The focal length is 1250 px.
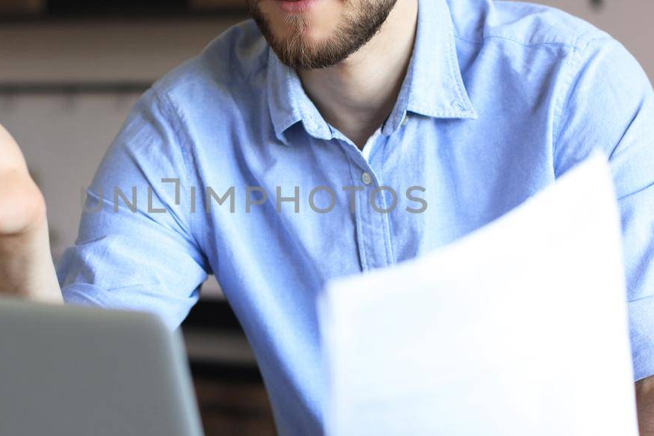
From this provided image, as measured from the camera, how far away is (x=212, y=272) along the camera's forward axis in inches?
60.4

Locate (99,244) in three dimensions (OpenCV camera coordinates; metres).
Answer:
(-0.26, 0.03, 1.40)

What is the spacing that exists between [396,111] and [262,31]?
181 mm

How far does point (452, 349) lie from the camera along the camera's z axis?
2.24 feet

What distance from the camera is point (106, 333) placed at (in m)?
0.65

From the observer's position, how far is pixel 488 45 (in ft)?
4.80

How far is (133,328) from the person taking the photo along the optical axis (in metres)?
0.65

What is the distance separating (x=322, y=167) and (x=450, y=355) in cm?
79

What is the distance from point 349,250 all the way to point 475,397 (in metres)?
0.72

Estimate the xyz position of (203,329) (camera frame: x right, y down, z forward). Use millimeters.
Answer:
(-331, 297, 3332)

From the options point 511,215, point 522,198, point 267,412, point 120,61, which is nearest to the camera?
point 511,215

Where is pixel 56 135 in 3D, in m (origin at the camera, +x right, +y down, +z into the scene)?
(-0.77, -0.24, 3.51)

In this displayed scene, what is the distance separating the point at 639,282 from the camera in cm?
126

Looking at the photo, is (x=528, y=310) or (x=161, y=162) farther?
(x=161, y=162)

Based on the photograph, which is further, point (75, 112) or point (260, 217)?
point (75, 112)

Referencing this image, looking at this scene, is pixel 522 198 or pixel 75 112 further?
pixel 75 112

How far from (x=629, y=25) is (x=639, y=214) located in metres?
1.67

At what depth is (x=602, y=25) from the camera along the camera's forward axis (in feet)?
9.47

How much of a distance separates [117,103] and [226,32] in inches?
73.0

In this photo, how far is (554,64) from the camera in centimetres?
140

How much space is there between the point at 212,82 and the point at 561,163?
0.44 meters

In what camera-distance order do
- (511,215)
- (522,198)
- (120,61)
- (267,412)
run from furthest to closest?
(120,61) > (267,412) > (522,198) > (511,215)

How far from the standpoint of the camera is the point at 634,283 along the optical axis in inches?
49.9
